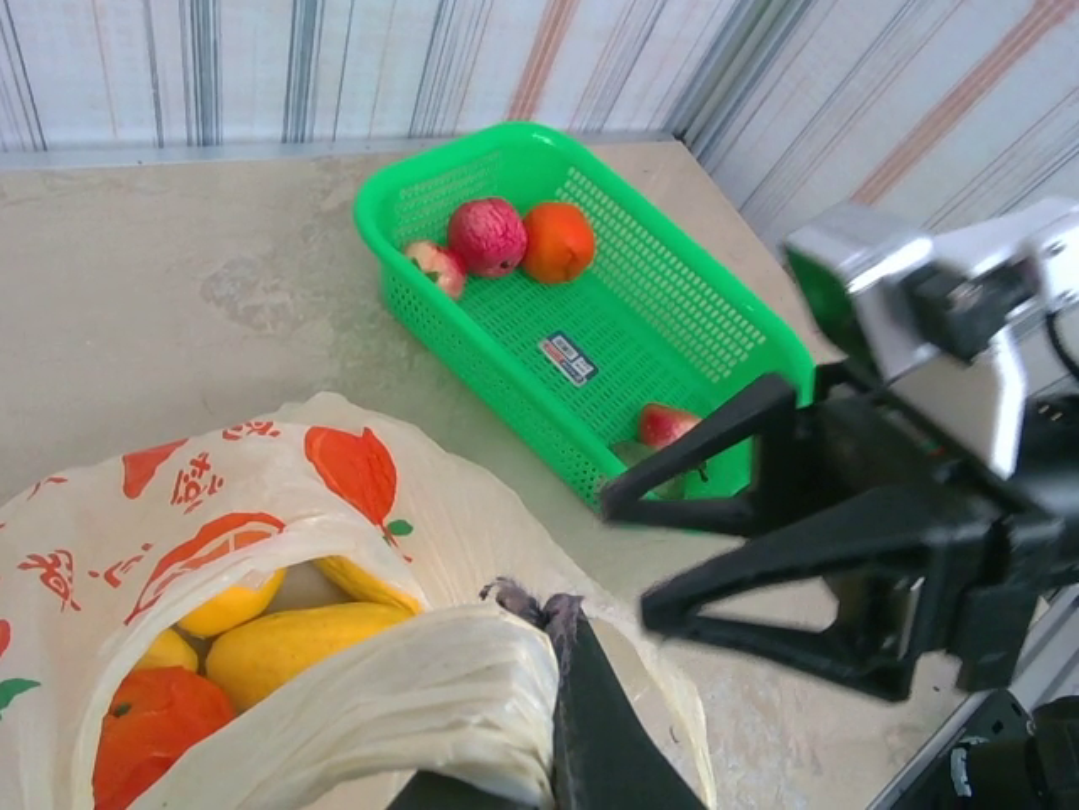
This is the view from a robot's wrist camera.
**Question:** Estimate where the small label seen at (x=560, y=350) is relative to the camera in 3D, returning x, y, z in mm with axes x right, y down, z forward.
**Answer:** (25, -46, 603)

